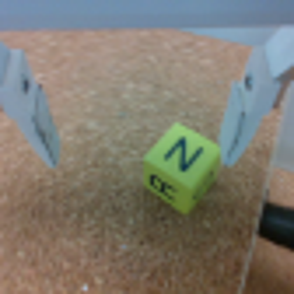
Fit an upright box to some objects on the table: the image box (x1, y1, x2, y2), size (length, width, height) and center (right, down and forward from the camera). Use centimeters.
- yellow-green letter cube: [144, 122, 220, 214], [3.5, 3.4, 3.5], [2.2, 1.5, 22.7] cm

